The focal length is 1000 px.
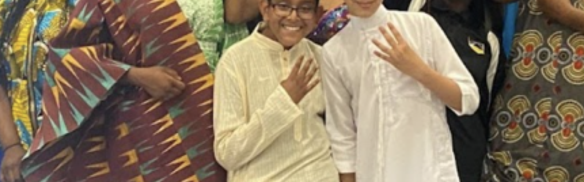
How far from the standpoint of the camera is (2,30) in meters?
2.91

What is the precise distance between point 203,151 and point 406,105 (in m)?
0.52

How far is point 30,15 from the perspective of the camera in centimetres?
283

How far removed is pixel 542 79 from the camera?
250 cm

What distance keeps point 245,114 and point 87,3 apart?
51 cm

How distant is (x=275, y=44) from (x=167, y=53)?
11.1 inches

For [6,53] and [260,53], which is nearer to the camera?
[260,53]

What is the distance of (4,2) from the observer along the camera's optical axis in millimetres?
2934

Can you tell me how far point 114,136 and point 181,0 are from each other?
0.39 meters

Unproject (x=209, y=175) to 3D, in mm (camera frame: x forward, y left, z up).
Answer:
(2511, 206, -212)

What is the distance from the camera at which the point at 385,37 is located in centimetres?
231

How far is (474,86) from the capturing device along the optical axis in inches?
93.4

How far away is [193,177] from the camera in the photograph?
251 centimetres

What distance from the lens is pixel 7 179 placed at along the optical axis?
2837 mm

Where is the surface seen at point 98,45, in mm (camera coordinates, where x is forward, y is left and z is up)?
(2525, 490, 115)

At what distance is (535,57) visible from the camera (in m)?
2.52

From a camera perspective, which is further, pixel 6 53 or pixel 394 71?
pixel 6 53

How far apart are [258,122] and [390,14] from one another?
1.36 feet

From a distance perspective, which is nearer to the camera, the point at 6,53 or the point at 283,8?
the point at 283,8

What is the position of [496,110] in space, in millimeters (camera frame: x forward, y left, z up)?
(2579, -520, -50)

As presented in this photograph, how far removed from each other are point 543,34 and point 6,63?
1498 millimetres
